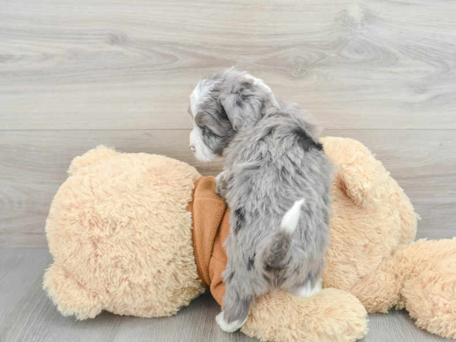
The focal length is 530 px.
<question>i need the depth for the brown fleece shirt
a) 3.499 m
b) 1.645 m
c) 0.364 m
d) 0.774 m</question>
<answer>d</answer>
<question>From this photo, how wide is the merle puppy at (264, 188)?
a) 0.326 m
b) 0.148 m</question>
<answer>b</answer>
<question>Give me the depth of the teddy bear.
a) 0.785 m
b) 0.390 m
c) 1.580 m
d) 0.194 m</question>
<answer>a</answer>
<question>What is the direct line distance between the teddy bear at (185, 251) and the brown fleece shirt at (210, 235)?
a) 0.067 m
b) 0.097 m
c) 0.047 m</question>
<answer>c</answer>
